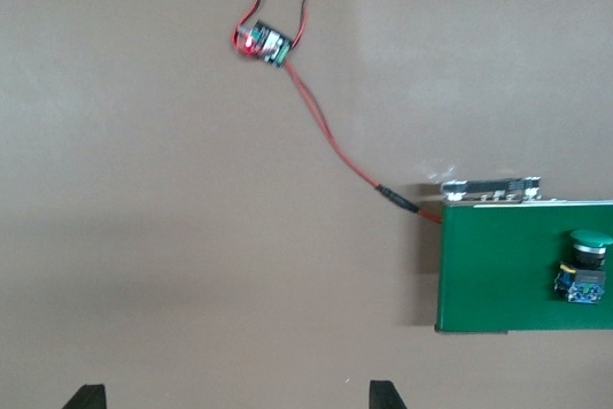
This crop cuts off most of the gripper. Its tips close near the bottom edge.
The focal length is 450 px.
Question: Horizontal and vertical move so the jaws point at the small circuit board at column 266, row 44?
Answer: Needs 0.7cm right and 24.0cm up to point at the small circuit board at column 266, row 44.

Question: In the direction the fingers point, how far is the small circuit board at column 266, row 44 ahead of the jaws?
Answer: Approx. 37.6cm.

